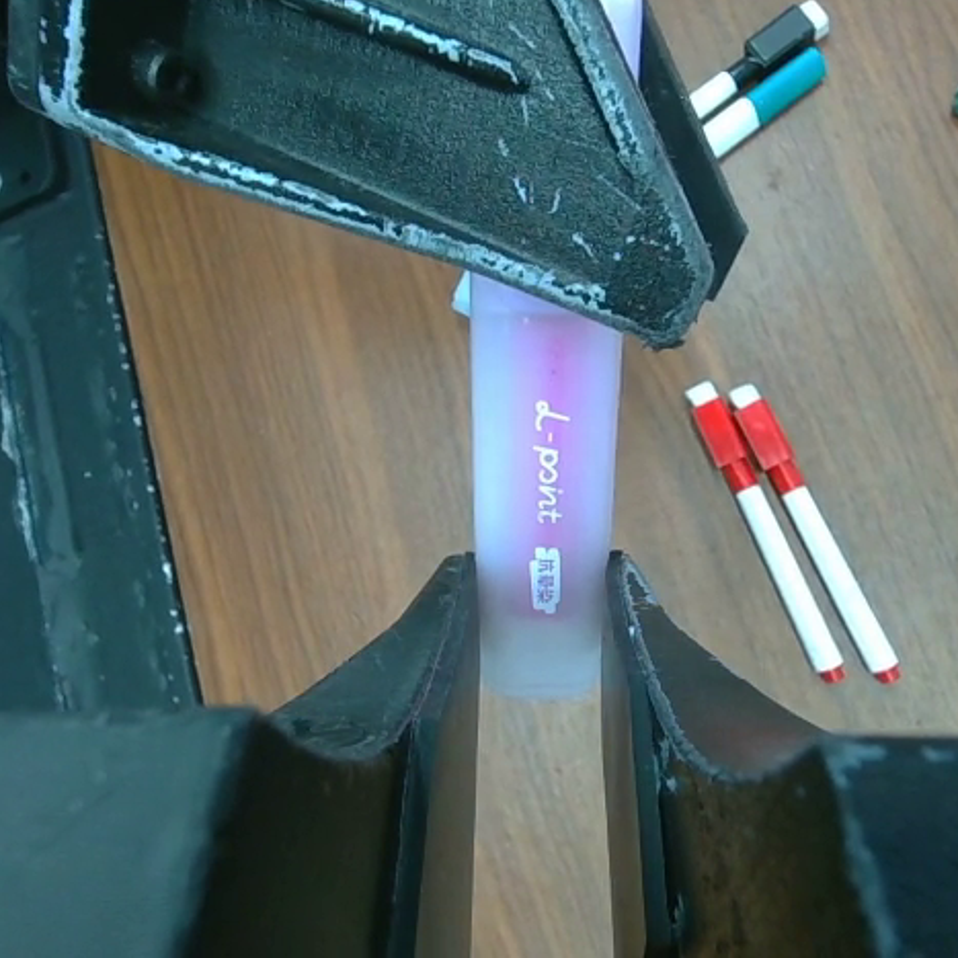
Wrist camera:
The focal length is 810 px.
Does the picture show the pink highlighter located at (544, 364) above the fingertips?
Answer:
Yes.
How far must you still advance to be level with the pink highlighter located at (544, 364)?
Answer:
0.9 centimetres.
